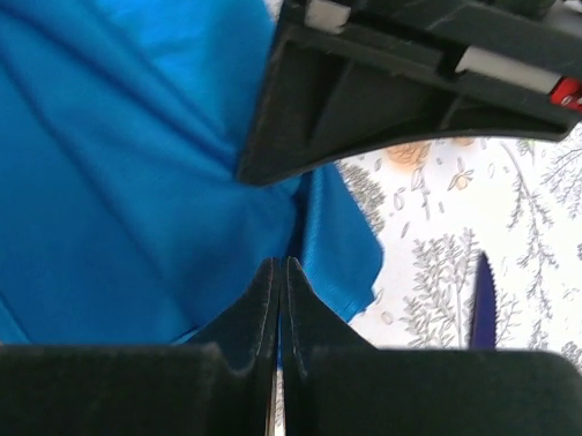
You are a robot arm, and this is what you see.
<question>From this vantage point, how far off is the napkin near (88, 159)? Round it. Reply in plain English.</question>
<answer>The camera is separated from the napkin near (88, 159) by 18 centimeters.</answer>
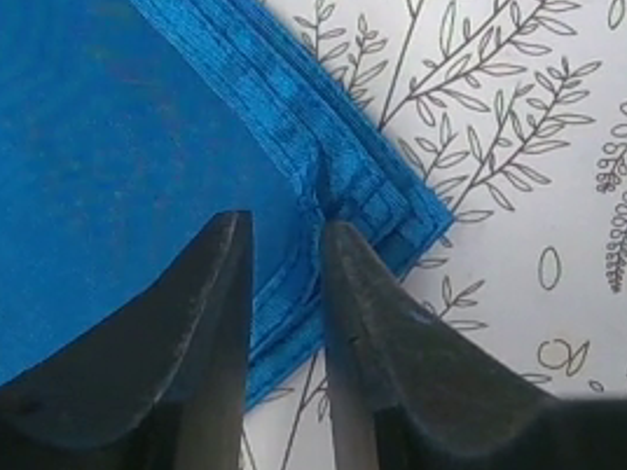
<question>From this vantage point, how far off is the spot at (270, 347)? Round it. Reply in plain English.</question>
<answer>The camera is separated from the spot at (270, 347) by 18 centimeters.</answer>
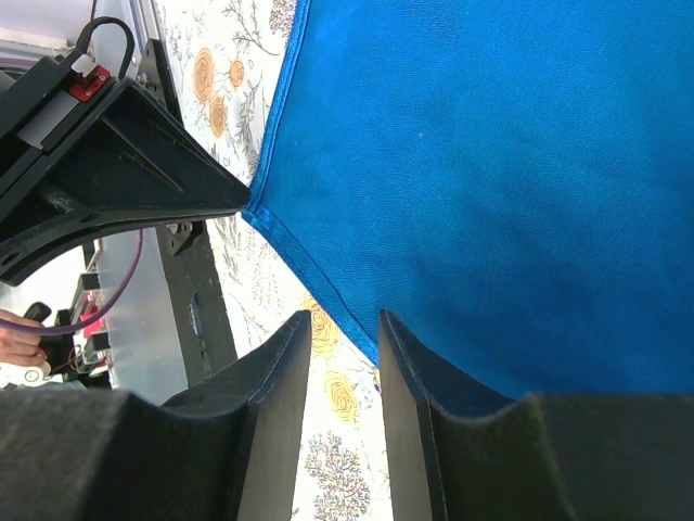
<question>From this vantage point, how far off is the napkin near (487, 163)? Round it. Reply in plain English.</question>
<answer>The camera is separated from the napkin near (487, 163) by 15 centimeters.</answer>
